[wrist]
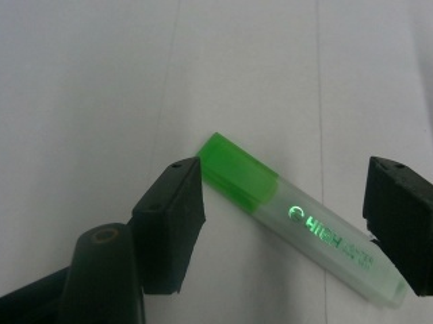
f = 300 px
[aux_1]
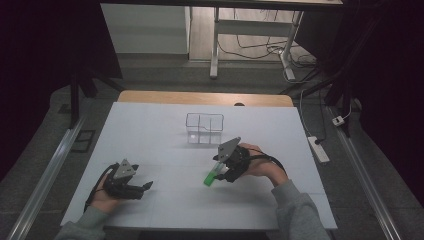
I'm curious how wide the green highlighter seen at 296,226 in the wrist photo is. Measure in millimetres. 23
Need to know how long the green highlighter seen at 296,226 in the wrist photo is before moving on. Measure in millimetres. 118
